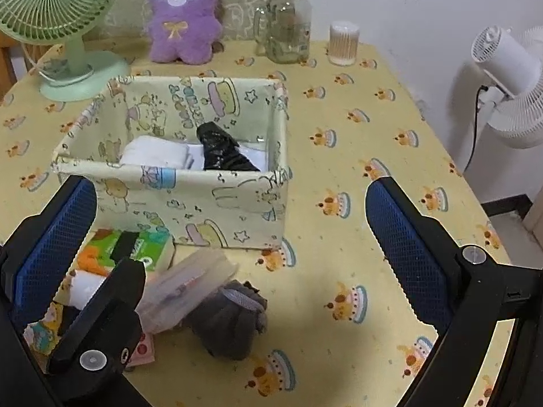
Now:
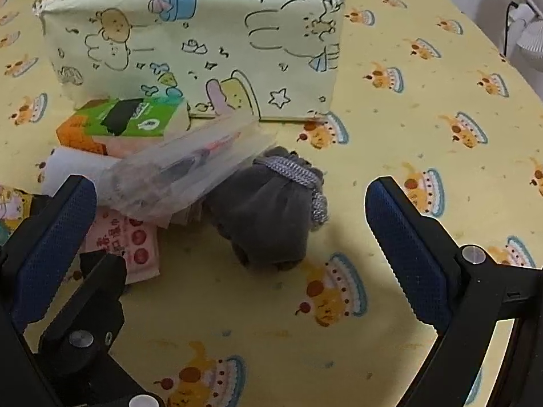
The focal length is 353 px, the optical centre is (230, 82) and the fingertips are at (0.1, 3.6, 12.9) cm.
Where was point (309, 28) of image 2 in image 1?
[260, 197]
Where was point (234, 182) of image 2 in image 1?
[204, 306]
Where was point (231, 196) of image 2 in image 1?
[201, 315]
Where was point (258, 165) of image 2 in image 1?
[220, 295]
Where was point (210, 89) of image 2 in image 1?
[189, 229]
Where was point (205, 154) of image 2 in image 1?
[184, 289]
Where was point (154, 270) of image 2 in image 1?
[151, 358]
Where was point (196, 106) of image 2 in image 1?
[179, 238]
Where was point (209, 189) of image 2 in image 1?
[187, 312]
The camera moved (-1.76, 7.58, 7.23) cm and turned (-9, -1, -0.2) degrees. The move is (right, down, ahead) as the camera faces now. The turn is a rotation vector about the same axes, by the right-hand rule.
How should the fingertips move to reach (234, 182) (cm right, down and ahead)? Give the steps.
Match in image 1: (204, 306)
Lens distortion: too large to triangulate
Depth ≈ 16.4 cm
Right of the camera ≈ 0.2 cm
Down from the camera ≈ 4.8 cm
From the fingertips = (right, down, depth) - fingertips = (0.2, 4.8, 16.4) - (0.1, 3.6, 12.9) = (0.1, 1.2, 3.5) cm
Between the fingers? no
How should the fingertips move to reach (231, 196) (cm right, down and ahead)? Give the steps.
Match in image 1: (201, 315)
Lens distortion: too large to triangulate
Depth ≈ 15.9 cm
Right of the camera ≈ 0.0 cm
Down from the camera ≈ 5.4 cm
From the fingertips = (right, down, depth) - fingertips = (0.0, 5.4, 15.9) - (0.1, 3.6, 12.9) = (-0.1, 1.8, 3.0) cm
Between the fingers? no
